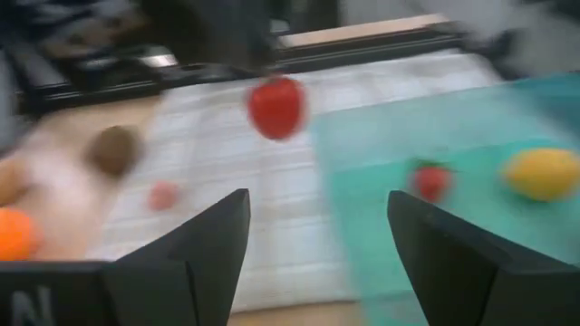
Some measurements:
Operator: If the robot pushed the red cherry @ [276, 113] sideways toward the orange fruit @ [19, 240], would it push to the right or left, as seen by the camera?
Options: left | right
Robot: left
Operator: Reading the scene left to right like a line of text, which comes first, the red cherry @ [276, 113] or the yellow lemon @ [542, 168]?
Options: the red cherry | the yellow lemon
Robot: the red cherry
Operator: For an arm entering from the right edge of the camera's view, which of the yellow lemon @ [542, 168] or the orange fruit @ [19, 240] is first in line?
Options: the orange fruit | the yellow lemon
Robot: the yellow lemon
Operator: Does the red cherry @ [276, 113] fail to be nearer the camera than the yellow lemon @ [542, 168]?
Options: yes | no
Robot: no
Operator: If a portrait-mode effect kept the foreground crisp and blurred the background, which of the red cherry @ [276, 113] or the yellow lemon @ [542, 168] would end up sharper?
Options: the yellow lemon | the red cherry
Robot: the red cherry
